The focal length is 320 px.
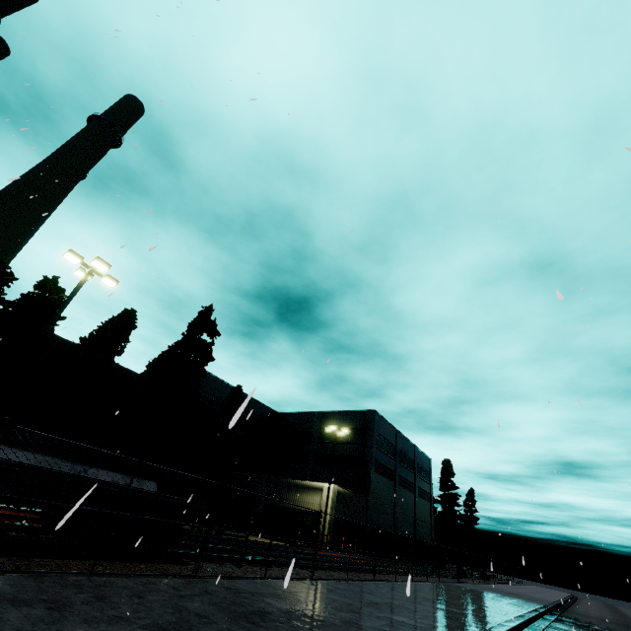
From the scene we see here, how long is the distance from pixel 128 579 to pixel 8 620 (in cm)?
315

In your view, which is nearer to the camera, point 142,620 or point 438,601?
point 142,620

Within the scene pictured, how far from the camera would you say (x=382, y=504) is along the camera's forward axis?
122 ft

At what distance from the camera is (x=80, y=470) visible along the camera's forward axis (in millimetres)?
7188

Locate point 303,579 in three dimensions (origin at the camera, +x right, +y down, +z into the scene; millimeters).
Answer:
(-428, 9156, 10953)

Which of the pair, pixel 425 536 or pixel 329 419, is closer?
pixel 329 419

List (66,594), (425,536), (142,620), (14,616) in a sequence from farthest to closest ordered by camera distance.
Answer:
(425,536), (66,594), (142,620), (14,616)

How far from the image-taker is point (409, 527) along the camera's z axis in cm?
4325

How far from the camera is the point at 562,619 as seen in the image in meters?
16.6

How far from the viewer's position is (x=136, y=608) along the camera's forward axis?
4.64m

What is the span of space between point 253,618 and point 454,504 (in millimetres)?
75093

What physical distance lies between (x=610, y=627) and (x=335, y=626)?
75.8 ft

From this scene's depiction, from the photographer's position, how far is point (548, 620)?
47.5 feet

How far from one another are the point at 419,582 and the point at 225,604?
58.9 feet

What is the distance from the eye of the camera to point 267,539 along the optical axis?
96.5 feet

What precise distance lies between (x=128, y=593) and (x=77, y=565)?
7.33 feet

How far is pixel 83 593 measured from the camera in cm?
484

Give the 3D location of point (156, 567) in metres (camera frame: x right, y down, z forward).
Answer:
(-3.91, 6.19, 7.75)

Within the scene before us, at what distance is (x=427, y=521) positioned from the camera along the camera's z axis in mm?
49562

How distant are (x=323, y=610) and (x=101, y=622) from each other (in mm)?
4789

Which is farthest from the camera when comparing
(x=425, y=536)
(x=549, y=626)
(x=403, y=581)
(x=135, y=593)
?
(x=425, y=536)

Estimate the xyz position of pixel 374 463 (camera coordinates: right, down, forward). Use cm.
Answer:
(696, 1761, 3744)

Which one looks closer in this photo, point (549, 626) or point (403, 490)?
point (549, 626)
